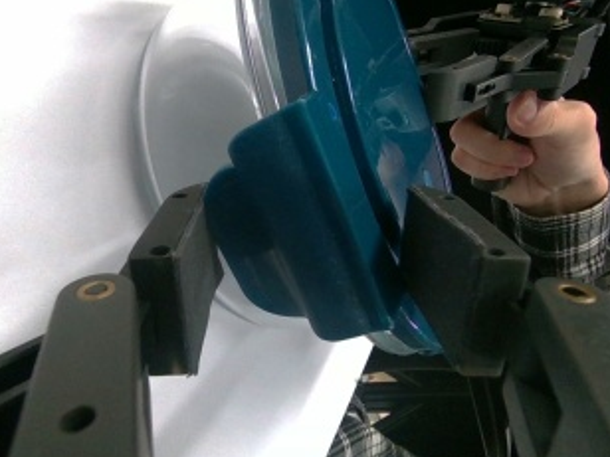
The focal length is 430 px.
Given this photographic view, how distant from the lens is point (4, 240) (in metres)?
0.089

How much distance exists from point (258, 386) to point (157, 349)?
0.305 feet

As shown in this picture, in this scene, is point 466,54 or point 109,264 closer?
point 109,264

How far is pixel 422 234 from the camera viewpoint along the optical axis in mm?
89

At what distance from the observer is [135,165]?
12.7 cm

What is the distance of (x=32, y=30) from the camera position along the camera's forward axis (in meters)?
0.106

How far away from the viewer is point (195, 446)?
0.404 ft

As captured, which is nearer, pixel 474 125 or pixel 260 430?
pixel 260 430

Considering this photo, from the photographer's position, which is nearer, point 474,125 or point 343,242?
point 343,242

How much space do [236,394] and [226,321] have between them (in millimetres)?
25

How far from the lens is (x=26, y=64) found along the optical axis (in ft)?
0.336

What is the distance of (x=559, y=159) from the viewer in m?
0.281

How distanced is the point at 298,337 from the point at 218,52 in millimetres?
129

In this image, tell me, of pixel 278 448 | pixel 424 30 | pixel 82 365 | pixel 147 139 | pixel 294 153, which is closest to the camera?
pixel 82 365

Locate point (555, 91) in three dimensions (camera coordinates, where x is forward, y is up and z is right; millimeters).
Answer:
(221, 68, 125)

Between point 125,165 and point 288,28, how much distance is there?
0.217ft

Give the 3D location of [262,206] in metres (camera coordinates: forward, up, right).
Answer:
(0.080, 0.004, -0.008)

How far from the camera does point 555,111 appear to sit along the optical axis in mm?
247

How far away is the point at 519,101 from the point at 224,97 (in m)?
0.157

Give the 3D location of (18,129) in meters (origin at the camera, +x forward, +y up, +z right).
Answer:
(0.097, 0.023, -0.067)

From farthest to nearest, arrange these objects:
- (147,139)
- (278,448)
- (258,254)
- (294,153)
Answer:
(278,448) > (147,139) > (258,254) > (294,153)

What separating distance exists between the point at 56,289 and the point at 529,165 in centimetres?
28.4

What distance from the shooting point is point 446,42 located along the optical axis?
249mm
